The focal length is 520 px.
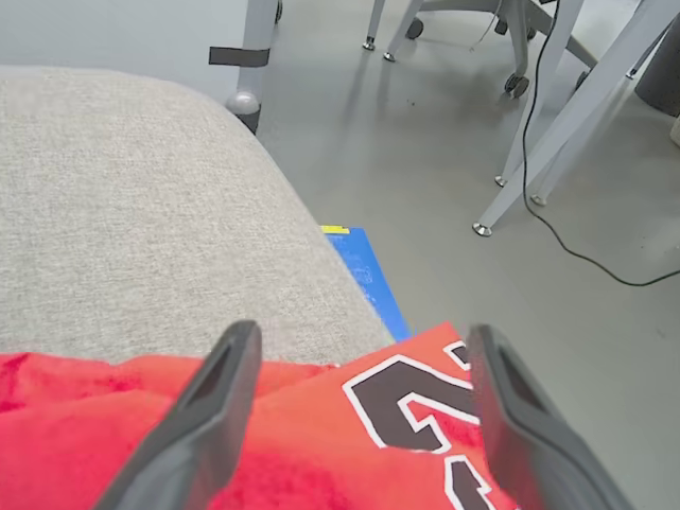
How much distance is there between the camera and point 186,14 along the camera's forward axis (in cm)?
54.6

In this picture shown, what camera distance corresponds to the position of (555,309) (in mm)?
981

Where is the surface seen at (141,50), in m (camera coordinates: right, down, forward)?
(-0.204, -0.211, 0.549)

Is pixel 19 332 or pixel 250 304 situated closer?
pixel 19 332

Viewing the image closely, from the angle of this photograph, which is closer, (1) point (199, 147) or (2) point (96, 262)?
(2) point (96, 262)

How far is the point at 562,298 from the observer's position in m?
1.009

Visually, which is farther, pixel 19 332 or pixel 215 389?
pixel 19 332

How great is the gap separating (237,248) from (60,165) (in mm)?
110

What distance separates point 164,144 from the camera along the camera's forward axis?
35.3cm

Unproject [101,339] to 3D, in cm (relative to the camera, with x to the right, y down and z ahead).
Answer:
(-10.1, 3.6, 21.8)

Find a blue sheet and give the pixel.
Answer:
[368, 277]

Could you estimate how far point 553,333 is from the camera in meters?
0.926

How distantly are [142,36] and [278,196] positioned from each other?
0.315 metres

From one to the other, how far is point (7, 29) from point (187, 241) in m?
0.355

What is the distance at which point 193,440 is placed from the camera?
7.7 centimetres

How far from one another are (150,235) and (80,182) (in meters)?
0.054

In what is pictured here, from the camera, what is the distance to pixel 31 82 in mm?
352

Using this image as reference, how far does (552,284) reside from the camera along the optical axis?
102.6cm
